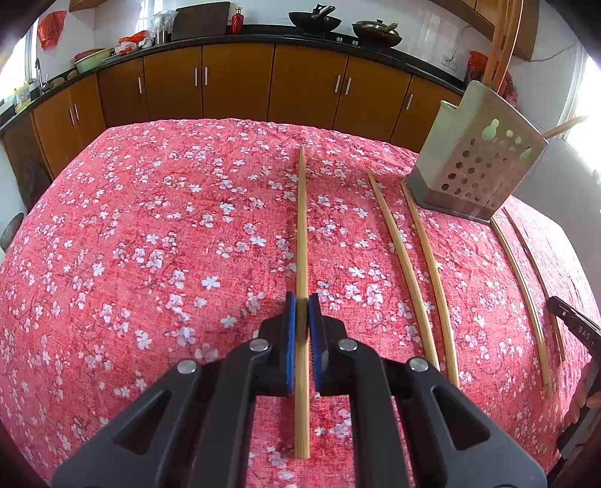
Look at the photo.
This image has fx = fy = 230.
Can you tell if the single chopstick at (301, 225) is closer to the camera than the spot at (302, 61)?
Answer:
Yes.
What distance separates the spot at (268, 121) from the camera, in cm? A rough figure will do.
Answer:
117 cm.
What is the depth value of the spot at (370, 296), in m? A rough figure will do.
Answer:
Maybe 0.14 m.
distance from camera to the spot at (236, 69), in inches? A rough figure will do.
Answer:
It's roughly 36 in from the lens.
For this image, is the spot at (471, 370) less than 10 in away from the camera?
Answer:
Yes.
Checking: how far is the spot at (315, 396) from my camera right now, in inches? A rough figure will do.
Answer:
4 in, roughly.
